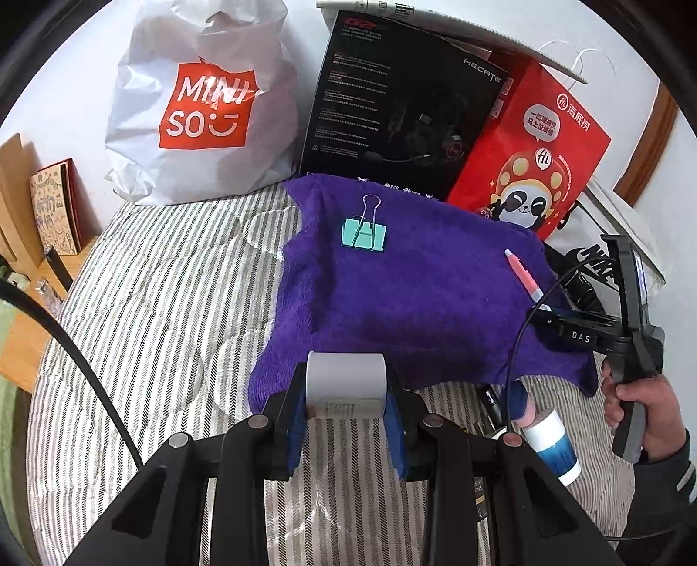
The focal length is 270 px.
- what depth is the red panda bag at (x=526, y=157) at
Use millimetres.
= 261
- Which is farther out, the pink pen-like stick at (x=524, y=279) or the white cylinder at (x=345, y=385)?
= pink pen-like stick
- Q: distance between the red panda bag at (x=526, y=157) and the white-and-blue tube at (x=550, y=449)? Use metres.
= 0.348
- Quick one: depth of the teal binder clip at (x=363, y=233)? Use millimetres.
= 252
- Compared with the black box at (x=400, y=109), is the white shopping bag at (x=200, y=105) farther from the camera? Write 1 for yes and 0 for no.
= 0
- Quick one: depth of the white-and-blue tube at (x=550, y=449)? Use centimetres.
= 14.7
